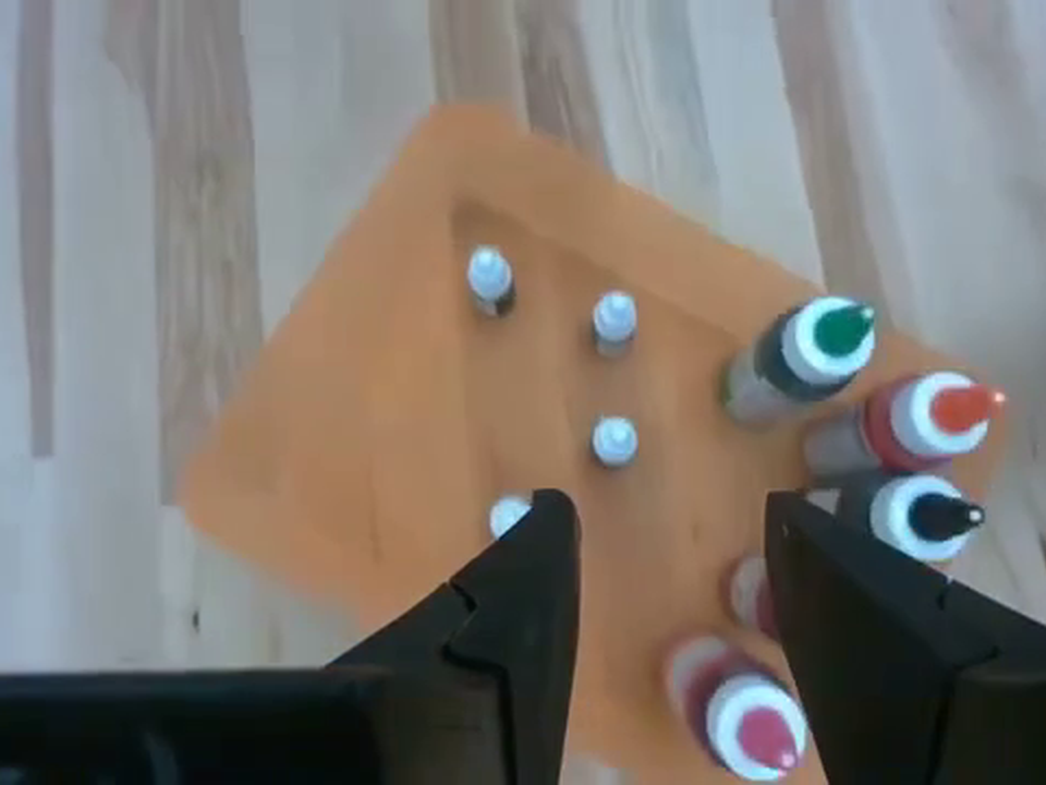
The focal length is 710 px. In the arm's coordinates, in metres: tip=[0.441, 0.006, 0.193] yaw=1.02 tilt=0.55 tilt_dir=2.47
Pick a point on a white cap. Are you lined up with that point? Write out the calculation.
White cap: pixel (615, 435)
Where the gripper would land: (594, 524)
Gap right in the image ~ 0.007 m
Gap up in the image ~ 0.035 m
Image right, in the arm's axes = (cos(yaw), sin(yaw)) = (cos(1.02), sin(1.02)) = (0.523, 0.852)
Image up, in the arm's axes = (-sin(yaw), cos(yaw)) = (-0.852, 0.523)
Move = gap right * image right + gap up * image up = 0.007 * (0.523, 0.852) + 0.035 * (-0.852, 0.523) = (-0.026, 0.024) m
Target = tip + move = (0.441, 0.006) + (-0.026, 0.024) = (0.415, 0.030) m
Distance to move = sqrt((-0.026)**2 + 0.024**2) = 0.035 m
Lined up (within 0.02 m)? 0.035 >= 0.02, so no
